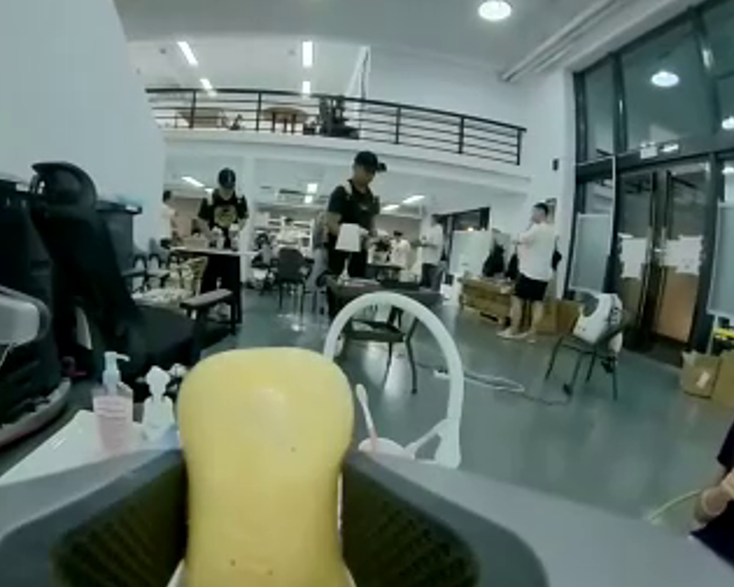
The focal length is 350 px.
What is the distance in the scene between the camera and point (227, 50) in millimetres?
5482

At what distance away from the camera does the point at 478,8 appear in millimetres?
4807

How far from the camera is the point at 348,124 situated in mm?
5968

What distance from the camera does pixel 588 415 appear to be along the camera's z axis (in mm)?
2321

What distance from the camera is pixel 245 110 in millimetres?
5671

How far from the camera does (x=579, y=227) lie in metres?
5.618

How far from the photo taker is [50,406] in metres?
1.037

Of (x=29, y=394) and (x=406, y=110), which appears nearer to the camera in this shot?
(x=29, y=394)

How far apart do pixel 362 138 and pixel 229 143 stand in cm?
235.8

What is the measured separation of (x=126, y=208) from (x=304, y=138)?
4474 millimetres

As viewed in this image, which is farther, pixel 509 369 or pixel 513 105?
pixel 513 105

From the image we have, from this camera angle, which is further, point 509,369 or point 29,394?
point 509,369

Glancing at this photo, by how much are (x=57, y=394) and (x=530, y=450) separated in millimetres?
2364

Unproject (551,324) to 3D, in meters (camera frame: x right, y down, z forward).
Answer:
(2.688, 0.452, 5.090)

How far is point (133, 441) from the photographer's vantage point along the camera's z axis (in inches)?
19.47

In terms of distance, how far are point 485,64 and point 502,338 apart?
5.208m

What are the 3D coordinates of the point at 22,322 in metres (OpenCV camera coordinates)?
(-0.170, 0.016, 0.122)

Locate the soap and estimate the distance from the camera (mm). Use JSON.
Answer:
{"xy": [266, 504], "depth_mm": 80}
